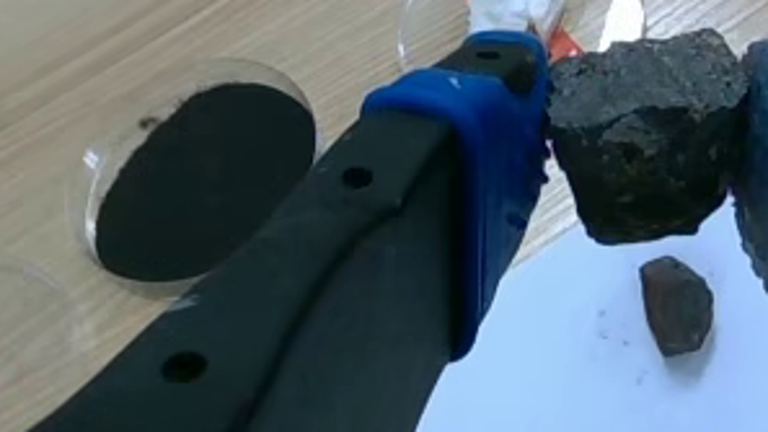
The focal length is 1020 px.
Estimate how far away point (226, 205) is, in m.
0.34
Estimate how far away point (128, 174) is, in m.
0.36
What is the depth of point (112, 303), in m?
0.33
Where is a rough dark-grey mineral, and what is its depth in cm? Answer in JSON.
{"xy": [650, 109], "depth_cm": 12.8}
